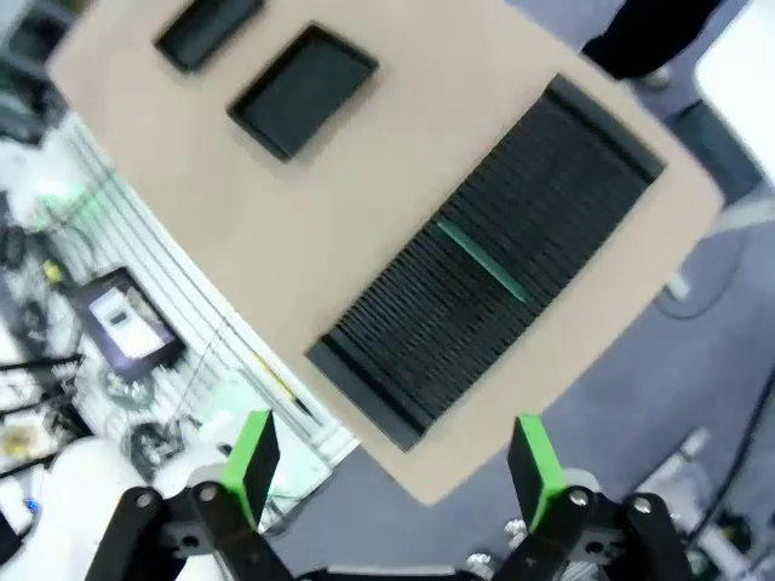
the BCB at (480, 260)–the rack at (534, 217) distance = 0.086 m
